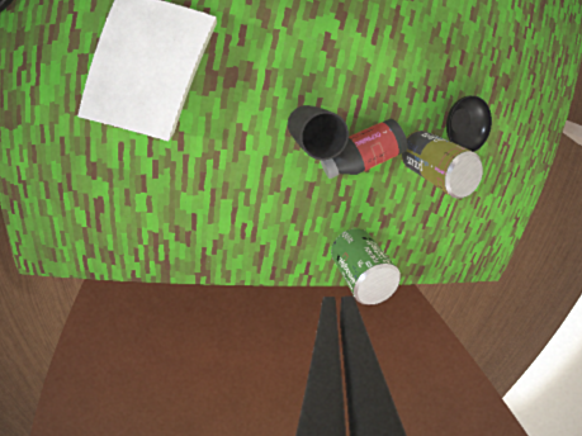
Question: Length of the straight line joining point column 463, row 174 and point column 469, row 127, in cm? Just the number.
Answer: 17

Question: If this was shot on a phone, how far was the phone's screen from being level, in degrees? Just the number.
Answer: 30

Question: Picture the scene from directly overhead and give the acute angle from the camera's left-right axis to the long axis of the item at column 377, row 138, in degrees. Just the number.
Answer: 24

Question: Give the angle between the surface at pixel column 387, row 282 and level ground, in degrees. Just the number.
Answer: 0

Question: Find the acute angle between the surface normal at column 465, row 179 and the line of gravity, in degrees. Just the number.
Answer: 0

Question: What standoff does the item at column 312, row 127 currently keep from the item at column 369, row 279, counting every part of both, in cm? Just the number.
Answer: 16

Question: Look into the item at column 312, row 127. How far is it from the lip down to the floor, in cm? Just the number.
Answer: 8

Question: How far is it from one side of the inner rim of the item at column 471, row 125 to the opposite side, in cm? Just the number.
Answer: 9

